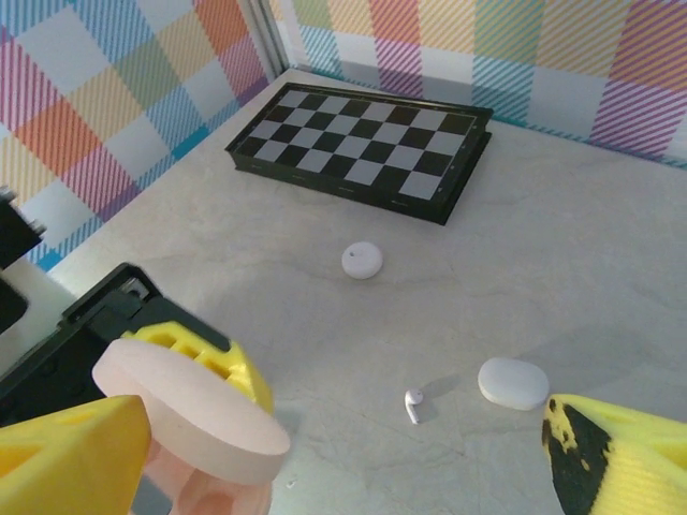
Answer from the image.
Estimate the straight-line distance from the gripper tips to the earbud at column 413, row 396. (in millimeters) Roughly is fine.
333 millimeters
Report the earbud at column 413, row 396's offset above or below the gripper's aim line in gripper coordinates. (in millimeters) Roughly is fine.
224 millimeters down
